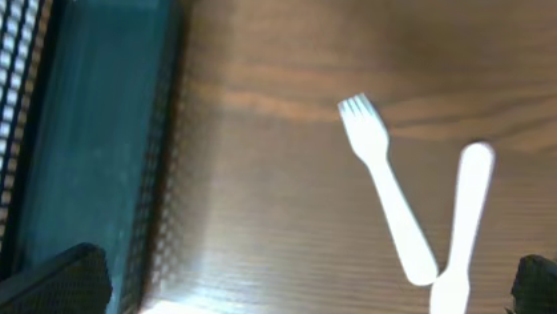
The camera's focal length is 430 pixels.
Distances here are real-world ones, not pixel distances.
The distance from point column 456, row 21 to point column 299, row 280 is 0.256 meters.
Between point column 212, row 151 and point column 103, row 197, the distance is 0.093 meters.
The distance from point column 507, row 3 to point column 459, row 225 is 0.200 meters.
